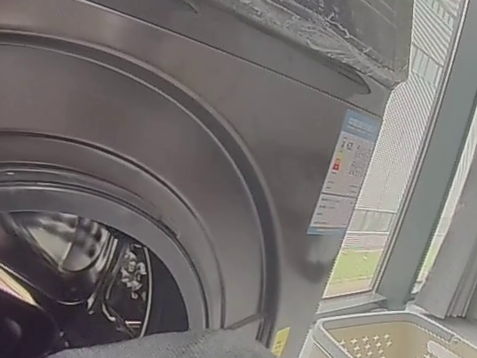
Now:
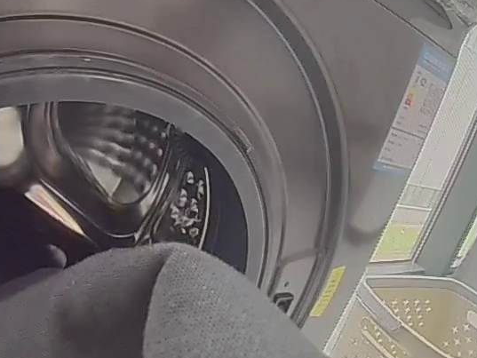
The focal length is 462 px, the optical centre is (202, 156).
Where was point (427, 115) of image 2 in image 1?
[357, 175]
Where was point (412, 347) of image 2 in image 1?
out of view
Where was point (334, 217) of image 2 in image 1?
[273, 283]
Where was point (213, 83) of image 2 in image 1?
[137, 178]
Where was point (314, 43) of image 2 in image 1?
[235, 128]
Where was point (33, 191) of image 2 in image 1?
out of view
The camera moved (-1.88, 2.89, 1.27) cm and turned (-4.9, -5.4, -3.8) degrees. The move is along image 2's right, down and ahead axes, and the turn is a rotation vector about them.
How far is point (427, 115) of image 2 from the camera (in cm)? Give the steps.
Match in image 1: (357, 175)
Lens distortion: too large to triangulate
Estimated depth ≈ 37.4 cm
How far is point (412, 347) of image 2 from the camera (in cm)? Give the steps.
Match in image 1: out of view, so can't triangulate
Estimated depth ≈ 64.7 cm
